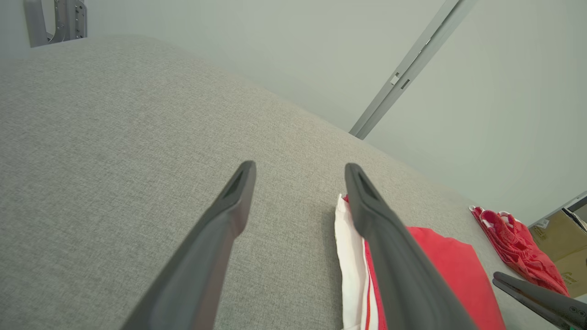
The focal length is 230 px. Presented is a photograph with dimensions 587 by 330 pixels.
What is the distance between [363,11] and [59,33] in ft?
3.131

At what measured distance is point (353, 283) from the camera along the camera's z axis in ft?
0.650

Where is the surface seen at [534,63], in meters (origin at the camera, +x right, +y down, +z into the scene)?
(0.734, -0.288, 0.640)

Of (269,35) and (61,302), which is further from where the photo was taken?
(269,35)

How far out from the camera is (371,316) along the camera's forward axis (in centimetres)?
18.1

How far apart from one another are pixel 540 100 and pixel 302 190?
3.069 ft

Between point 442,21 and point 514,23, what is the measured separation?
0.207 metres

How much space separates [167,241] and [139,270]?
0.084 ft

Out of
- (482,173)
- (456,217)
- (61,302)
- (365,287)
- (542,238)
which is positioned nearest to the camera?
(61,302)

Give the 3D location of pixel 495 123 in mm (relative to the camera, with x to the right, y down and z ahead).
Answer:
(697, -116, 750)

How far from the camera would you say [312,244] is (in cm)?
22.5

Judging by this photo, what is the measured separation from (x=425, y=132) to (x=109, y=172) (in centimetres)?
87.4

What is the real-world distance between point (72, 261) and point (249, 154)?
178mm

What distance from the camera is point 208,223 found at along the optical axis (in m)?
0.070

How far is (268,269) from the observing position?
0.621ft

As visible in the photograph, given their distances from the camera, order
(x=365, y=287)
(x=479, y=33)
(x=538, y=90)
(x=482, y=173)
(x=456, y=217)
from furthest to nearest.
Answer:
(x=482, y=173)
(x=538, y=90)
(x=479, y=33)
(x=456, y=217)
(x=365, y=287)

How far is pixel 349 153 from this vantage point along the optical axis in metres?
0.399

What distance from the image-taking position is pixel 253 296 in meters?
0.171

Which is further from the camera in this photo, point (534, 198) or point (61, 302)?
point (534, 198)

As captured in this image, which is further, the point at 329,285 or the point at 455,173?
the point at 455,173

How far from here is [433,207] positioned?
1.296 feet

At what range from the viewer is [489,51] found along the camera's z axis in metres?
0.637

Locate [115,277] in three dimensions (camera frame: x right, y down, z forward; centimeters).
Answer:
(-12.0, 8.0, 14.2)
